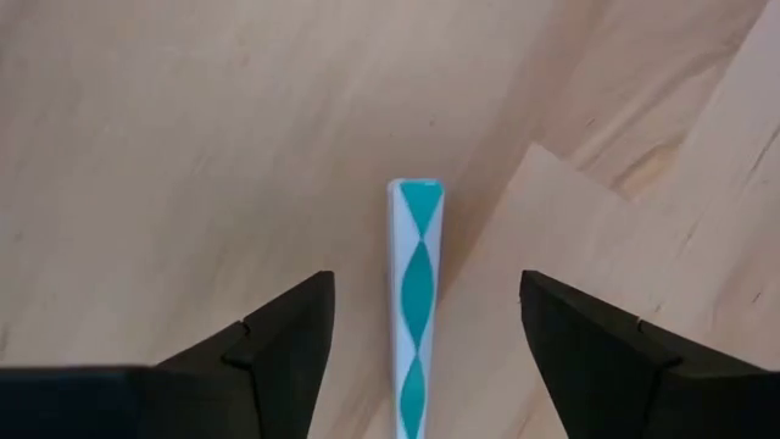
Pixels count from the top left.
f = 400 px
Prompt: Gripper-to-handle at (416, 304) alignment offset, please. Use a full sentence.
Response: Depth aside, aligning with the handle at (416, 304) needs a move of 0.3 centimeters to the left and 0.6 centimeters down.

